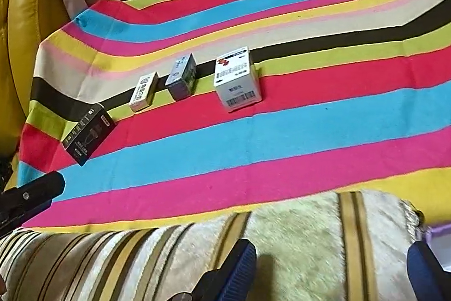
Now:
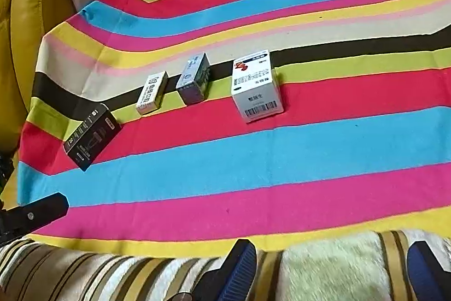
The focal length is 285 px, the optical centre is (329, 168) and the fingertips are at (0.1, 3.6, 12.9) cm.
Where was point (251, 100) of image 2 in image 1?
[232, 90]
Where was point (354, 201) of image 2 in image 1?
[322, 172]
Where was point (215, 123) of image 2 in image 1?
[200, 114]
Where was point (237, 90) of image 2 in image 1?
[218, 82]
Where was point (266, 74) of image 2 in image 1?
[244, 67]
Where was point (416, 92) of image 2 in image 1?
[383, 77]
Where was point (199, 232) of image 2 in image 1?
[185, 207]
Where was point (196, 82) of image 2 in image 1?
[183, 79]
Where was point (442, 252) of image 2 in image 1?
[398, 209]
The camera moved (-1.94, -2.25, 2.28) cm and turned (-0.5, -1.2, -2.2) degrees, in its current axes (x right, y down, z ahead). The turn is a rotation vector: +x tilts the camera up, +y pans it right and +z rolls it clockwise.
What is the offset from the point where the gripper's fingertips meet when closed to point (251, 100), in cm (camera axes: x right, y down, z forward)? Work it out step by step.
Same point in image 1: (232, 90)
Lens distortion: too large to triangulate
Estimated depth ≈ 24.9 cm
Right of the camera ≈ -7.2 cm
Down from the camera ≈ -6.3 cm
From the fingertips = (right, down, depth) − fingertips = (-7.2, -6.3, 24.9) − (0.1, 3.6, 12.9) = (-7.3, -9.9, 12.0) cm
Between the fingers? no
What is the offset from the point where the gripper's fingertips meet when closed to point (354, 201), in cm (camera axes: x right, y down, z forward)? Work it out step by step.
Same point in image 1: (322, 172)
Lens distortion: small
Without the rotation = (322, 172) rotated by (0.5, 1.2, 2.2) degrees = (328, 169)
Parallax in y = 169 − 201 = -32 px
Pixels from centre = 169 − 168 = 1 px
Depth = (focal length × move down − pixels from centre × move ahead) / parallax = (285 × (-2.25) − 1 × 2.28) / (-32) = (-641.25 − 2.28) / (-32) = -643.53 / (-32) = 20.1 cm
Right of the camera = (x − centre x) × depth / focal length = (354 − 329) × 20.1 / 285 = 1.8 cm
Down from the camera = (y − centre y) × depth / focal length = (201 − 168) × 20.1 / 285 = 2.3 cm
From the fingertips = (right, down, depth) − fingertips = (1.8, 2.3, 20.1) − (0.1, 3.6, 12.9) = (1.7, -1.3, 7.2) cm
Between the fingers? no
